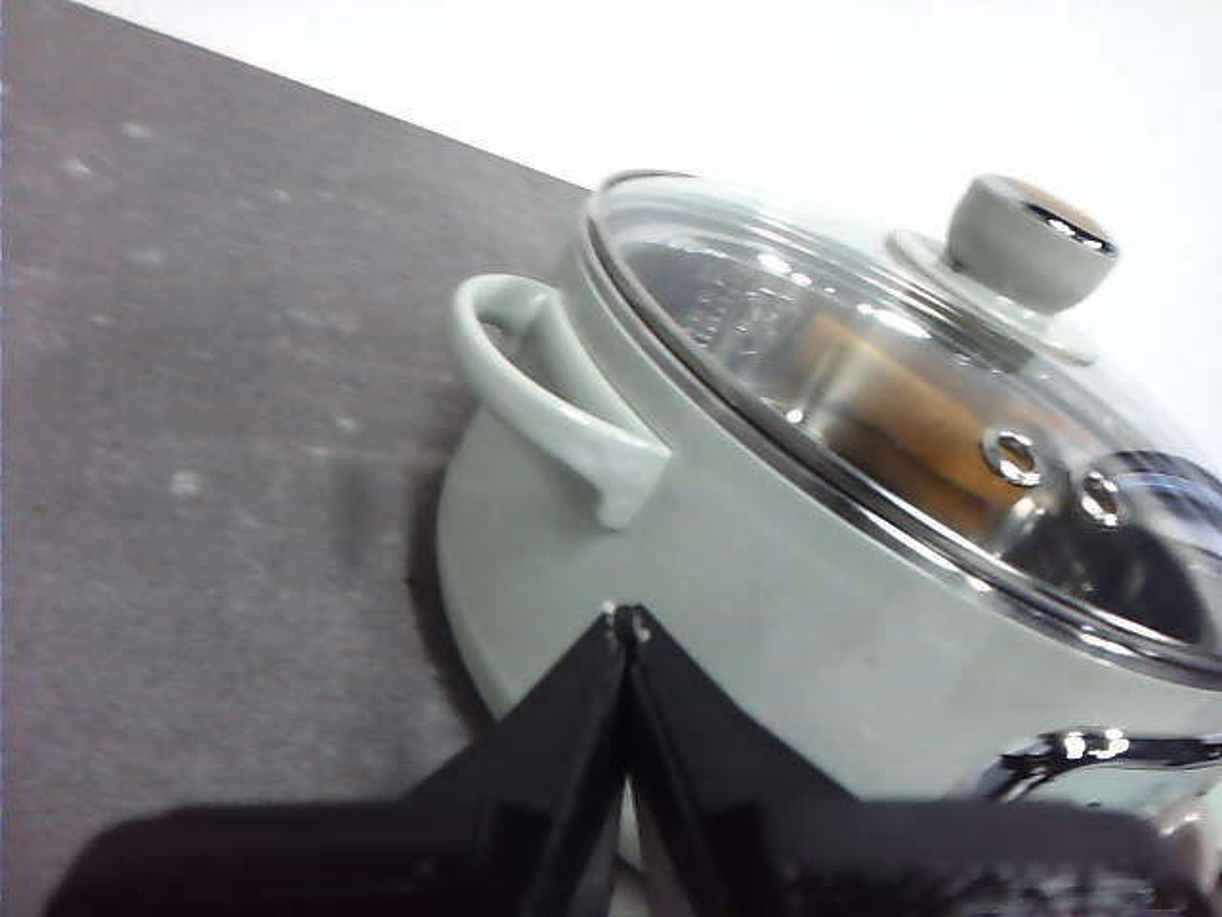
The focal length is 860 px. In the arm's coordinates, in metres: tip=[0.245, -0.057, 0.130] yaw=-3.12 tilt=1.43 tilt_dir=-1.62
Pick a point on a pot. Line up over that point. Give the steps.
Pot: at (707, 574)
Going straight down, the gripper lands: below the picture
Offset right in the picture ≈ 0.029 m
Offset up in the picture ≈ 0.053 m
Picture right, in the arm's axes = (cos(yaw), sin(yaw)) = (cos(-3.12), sin(-3.12)) = (-1.000, -0.022)
Picture up, in the arm's axes = (-sin(yaw), cos(yaw)) = (0.022, -1.000)
Move = offset right × picture right + offset up × picture up = 0.029 × (-1.000, -0.022) + 0.053 × (0.022, -1.000) = (-0.028, -0.054) m
Goal = tip + move = (0.245, -0.057) + (-0.028, -0.054) = (0.217, -0.111) m
Length of the move = √((-0.028)² + (-0.054)²) = 0.061 m
Lined up before the move (within 0.02 m)? 0.061 ≥ 0.02, so no
